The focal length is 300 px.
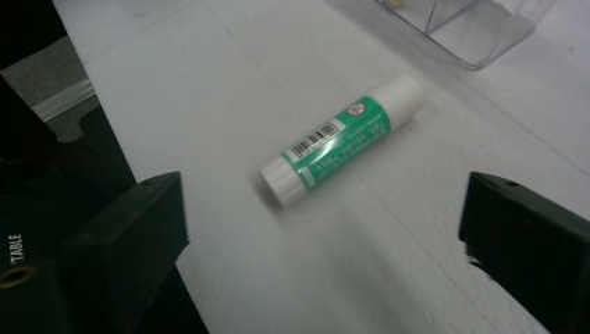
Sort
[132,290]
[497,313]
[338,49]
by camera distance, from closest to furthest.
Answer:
1. [132,290]
2. [497,313]
3. [338,49]

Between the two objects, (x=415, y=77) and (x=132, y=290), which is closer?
(x=132, y=290)

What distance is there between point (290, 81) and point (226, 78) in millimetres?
46

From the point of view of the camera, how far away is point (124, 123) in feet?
0.677

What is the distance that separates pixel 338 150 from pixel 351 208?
0.033 metres

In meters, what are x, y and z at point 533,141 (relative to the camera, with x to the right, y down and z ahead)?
(0.133, -0.014, 0.166)

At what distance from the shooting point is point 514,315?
0.134 m

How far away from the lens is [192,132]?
0.644 feet

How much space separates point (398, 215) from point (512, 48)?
0.138 meters

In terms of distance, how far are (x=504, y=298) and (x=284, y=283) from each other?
102mm

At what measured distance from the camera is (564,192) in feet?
0.502

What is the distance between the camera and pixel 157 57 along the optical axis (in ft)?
0.751

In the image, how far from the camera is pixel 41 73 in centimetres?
89.8

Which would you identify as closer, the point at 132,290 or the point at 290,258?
the point at 132,290

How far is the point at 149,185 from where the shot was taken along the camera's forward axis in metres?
0.085

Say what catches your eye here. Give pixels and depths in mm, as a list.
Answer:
- glue stick [341,141]: 154 mm

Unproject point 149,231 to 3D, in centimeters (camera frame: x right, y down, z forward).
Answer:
(-3.5, 1.6, 7.3)

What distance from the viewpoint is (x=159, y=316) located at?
0.504 feet
